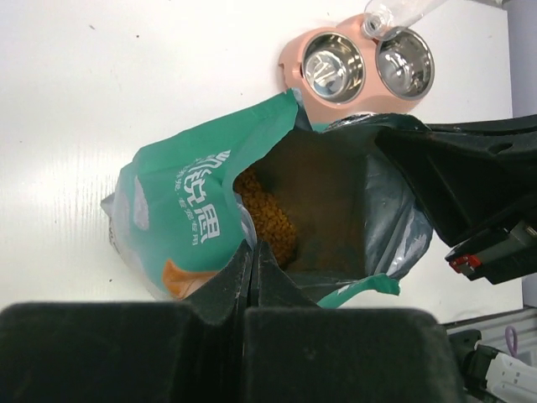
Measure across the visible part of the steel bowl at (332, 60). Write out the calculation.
Actual span: about 11.2 cm
Edge pixels: (333, 33), (333, 102)
Apparent span = 102 - 33 = 69 px
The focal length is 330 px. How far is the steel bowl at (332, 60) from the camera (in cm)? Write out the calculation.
Distance from the camera = focal length * actual span / apparent span = 330 * 11.2 / 69 = 53.6 cm
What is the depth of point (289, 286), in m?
0.092
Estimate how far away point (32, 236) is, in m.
0.427
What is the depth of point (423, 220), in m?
0.203
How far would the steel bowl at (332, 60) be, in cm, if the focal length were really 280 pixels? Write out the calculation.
Distance from the camera = focal length * actual span / apparent span = 280 * 11.2 / 69 = 45.4 cm
